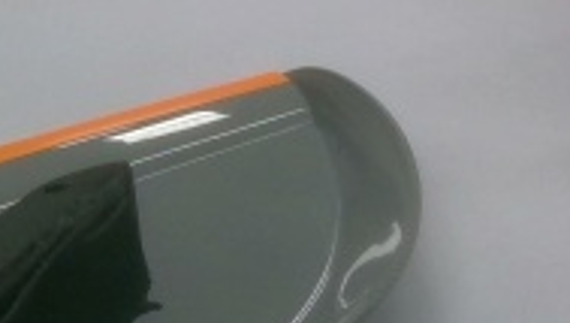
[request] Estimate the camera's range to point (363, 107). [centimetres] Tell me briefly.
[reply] The depth of point (363, 107) is 24.1 centimetres.
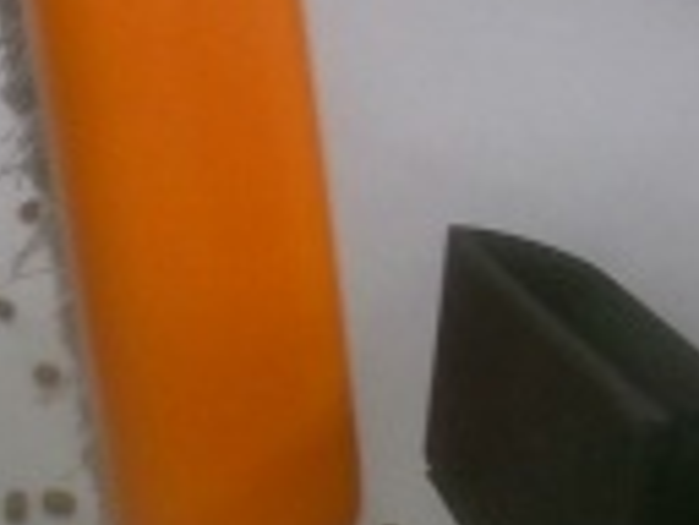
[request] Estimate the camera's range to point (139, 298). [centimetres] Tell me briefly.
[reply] The depth of point (139, 298) is 9.1 centimetres.
